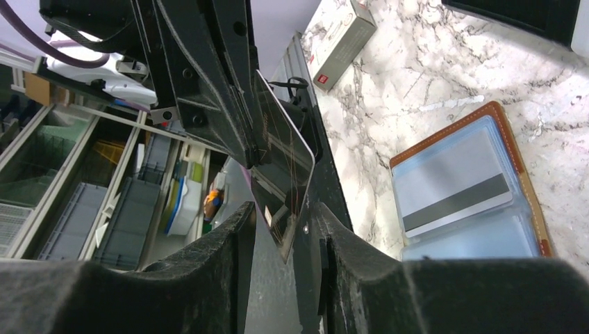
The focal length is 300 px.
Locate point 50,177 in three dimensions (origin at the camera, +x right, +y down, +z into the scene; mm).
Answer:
(-1750, 62, 2112)

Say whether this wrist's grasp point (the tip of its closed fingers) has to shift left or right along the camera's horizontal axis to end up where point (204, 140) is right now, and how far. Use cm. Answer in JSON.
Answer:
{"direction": "left", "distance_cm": 5.4}

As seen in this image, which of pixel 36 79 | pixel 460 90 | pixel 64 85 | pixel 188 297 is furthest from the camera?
pixel 36 79

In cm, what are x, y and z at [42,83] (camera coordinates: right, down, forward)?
(-188.1, -62.8, 219.5)

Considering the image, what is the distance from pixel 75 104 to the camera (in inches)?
93.11

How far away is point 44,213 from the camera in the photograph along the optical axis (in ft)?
5.99

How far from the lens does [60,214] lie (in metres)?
1.91

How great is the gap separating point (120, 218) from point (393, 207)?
2120mm

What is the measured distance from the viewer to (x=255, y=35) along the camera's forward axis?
681 mm

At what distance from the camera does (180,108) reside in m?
0.20

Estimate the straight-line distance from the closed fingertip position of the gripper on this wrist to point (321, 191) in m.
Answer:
0.26

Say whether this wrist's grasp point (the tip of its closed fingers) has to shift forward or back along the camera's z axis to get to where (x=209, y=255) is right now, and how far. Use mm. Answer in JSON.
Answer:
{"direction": "back", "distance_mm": 69}

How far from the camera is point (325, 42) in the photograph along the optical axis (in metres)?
0.43

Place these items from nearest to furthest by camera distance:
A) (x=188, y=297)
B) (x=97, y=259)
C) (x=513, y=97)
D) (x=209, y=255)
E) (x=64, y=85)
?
(x=188, y=297) < (x=209, y=255) < (x=513, y=97) < (x=64, y=85) < (x=97, y=259)

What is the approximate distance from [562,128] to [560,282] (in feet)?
0.64

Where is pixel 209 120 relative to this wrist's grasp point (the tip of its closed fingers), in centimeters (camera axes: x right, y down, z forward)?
(-5.0, -5.0, 4.7)

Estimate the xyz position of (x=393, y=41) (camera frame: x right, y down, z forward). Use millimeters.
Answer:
(112, -148, 347)

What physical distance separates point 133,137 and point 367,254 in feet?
9.29

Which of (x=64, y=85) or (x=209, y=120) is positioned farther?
(x=64, y=85)

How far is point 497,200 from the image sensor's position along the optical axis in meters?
0.19

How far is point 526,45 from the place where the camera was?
8.13 inches

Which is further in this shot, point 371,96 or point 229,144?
point 371,96

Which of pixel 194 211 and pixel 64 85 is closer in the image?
pixel 64 85

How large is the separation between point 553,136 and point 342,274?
19.0 centimetres

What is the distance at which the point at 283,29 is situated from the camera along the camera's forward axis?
0.67 m

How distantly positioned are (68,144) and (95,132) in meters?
0.22

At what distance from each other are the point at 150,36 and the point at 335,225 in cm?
15.9
